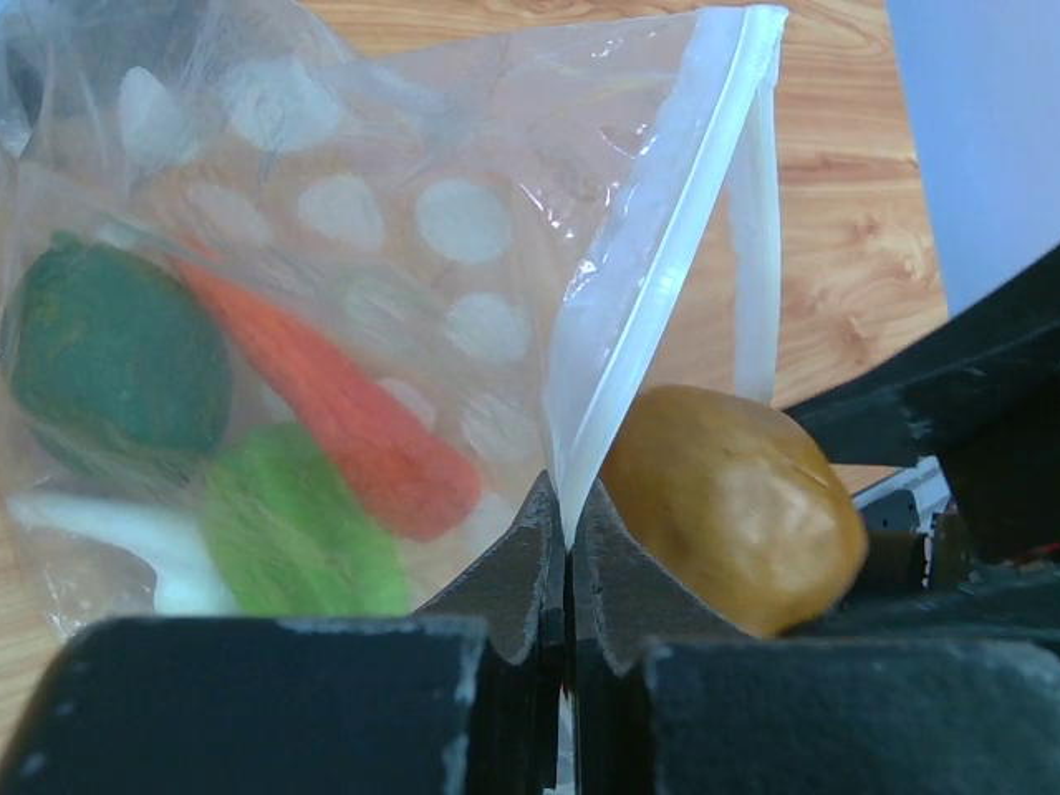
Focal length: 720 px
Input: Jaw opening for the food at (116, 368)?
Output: 83 millimeters
